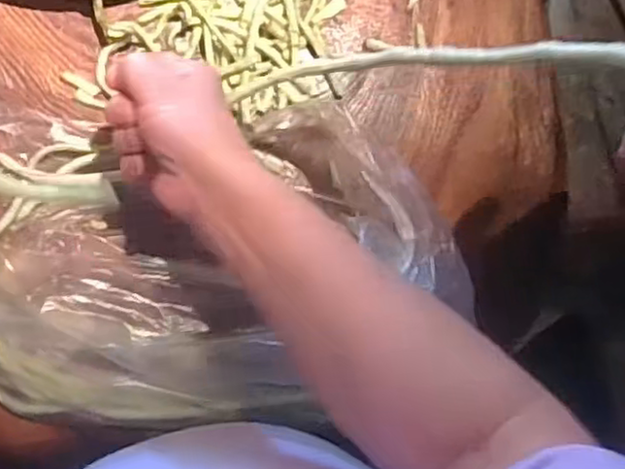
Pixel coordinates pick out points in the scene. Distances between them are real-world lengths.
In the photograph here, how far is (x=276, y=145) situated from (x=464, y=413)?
0.880 ft

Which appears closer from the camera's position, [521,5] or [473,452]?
[473,452]

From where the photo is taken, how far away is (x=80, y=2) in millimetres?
486

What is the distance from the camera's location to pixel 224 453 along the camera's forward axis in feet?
1.347

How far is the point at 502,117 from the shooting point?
55.9cm

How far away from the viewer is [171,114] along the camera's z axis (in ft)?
1.142

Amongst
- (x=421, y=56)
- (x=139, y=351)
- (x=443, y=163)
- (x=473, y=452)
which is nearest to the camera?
(x=473, y=452)

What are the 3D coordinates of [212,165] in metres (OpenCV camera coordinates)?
(-0.051, -0.035, 0.342)

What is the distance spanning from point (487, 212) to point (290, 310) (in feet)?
0.845

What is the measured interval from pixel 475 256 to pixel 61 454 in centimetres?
34.5

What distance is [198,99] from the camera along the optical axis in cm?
36.1

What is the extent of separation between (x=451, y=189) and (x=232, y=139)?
0.797 ft

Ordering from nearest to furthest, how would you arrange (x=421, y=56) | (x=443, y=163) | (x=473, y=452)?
(x=473, y=452) → (x=421, y=56) → (x=443, y=163)

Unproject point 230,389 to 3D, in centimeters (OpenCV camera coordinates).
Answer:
(-5.9, 11.2, 49.0)

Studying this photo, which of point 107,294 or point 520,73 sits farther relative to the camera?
point 520,73

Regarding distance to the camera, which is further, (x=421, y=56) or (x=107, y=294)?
(x=107, y=294)

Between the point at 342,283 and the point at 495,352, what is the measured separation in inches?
3.08

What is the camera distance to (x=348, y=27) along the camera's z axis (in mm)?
530

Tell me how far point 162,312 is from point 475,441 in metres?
0.218

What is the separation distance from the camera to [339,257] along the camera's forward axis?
33.5 centimetres

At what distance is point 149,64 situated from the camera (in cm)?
36.7

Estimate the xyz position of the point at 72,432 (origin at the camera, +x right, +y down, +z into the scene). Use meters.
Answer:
(-0.175, 0.146, 0.479)

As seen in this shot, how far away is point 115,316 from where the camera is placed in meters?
0.434
